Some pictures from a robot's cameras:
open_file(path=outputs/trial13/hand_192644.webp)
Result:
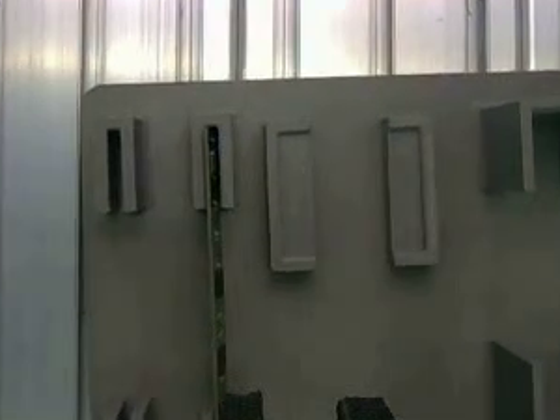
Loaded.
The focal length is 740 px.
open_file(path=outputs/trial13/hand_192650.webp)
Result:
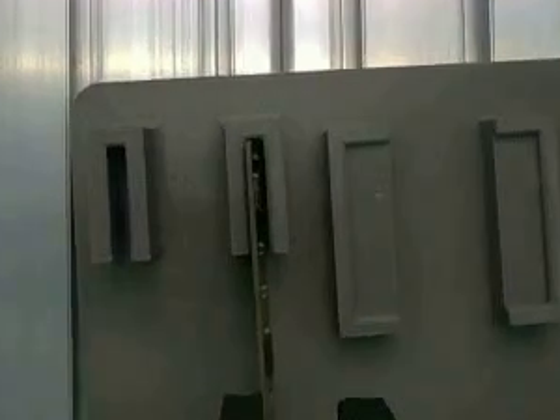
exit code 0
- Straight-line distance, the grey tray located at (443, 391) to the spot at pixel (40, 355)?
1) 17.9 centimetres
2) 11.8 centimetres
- 2) 11.8 centimetres
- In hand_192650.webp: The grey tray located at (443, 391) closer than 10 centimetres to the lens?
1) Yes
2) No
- 2) No
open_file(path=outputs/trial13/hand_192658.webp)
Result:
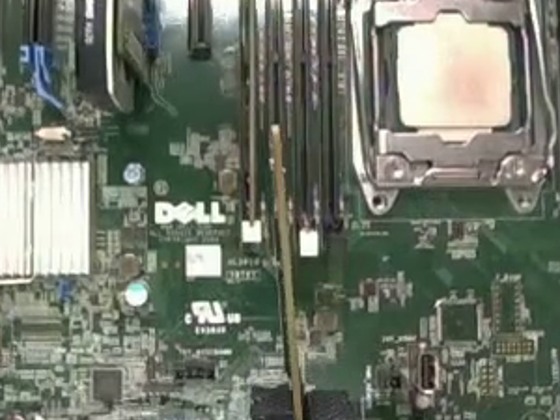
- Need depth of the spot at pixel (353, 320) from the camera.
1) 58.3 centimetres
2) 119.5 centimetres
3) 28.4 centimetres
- 3) 28.4 centimetres
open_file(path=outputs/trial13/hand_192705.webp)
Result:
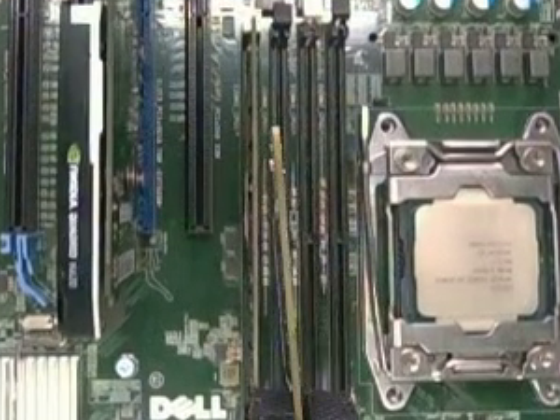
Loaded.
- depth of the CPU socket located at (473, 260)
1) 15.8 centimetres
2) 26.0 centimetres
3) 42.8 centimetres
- 2) 26.0 centimetres
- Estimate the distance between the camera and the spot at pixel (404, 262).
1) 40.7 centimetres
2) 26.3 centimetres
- 2) 26.3 centimetres
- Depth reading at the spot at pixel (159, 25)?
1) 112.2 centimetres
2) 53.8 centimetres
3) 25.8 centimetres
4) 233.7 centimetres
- 3) 25.8 centimetres
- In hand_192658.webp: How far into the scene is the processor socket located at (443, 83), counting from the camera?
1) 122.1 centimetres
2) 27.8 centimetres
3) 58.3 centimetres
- 2) 27.8 centimetres
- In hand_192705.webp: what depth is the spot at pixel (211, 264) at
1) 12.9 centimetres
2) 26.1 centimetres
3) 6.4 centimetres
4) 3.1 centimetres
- 2) 26.1 centimetres
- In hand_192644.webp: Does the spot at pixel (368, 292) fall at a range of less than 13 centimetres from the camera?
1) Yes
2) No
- 2) No
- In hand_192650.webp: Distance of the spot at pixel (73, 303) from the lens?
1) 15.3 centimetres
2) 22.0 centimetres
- 2) 22.0 centimetres
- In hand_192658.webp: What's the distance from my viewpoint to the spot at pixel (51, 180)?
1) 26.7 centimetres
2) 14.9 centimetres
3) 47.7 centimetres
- 1) 26.7 centimetres
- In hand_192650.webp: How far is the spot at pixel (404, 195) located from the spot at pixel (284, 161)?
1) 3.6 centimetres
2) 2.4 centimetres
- 1) 3.6 centimetres
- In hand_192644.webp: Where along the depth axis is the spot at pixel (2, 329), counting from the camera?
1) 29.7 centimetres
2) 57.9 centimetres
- 1) 29.7 centimetres
